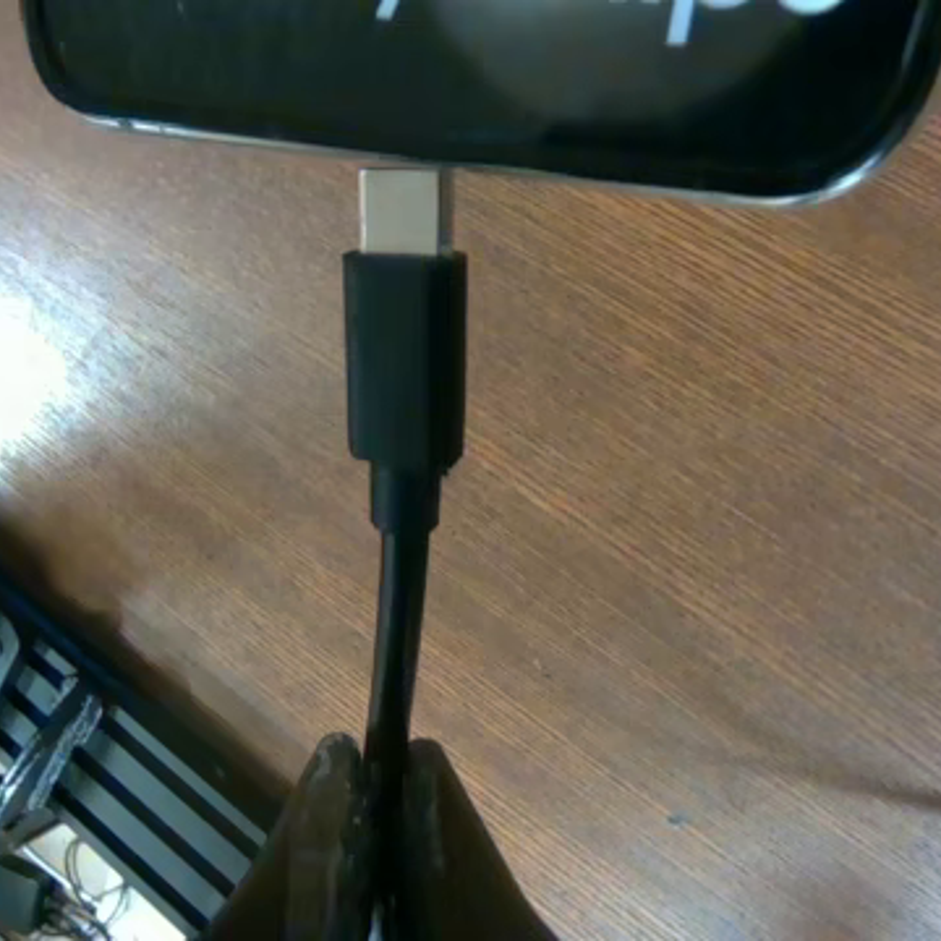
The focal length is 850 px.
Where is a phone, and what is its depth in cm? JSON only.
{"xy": [751, 100], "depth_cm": 5.4}
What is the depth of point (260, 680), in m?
0.33
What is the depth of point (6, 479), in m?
0.37
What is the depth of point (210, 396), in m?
0.33
